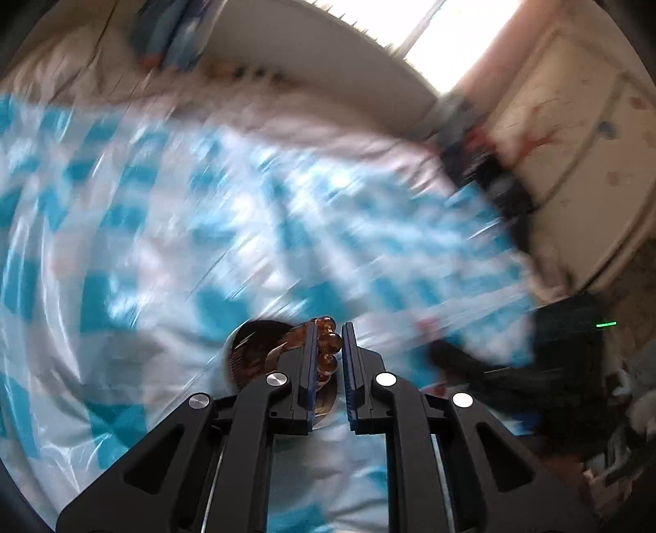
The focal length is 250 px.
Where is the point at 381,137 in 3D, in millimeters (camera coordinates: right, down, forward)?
(243, -565, 984)

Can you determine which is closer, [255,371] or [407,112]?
[255,371]

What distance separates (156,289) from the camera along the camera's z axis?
188 millimetres

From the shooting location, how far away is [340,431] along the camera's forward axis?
0.634 ft

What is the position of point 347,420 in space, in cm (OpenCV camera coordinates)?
(2.0, 14.4, 20.5)

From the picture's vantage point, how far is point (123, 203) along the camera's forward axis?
0.22 m

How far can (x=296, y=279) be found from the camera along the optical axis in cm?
30.1

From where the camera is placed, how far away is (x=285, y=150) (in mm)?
550

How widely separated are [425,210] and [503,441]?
0.75 meters

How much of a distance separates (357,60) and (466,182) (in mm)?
682

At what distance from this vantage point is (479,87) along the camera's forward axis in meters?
0.88

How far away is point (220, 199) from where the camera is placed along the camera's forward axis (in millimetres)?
323

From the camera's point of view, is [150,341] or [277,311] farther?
[277,311]

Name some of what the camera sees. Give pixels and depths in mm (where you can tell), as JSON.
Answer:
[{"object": "amber bead bracelet", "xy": [328, 345]}, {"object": "round metal tin", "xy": [250, 349], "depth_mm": 186}]

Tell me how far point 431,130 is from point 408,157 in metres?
0.50

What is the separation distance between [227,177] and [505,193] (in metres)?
0.97

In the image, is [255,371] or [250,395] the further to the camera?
[255,371]

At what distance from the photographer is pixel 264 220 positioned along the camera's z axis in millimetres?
342
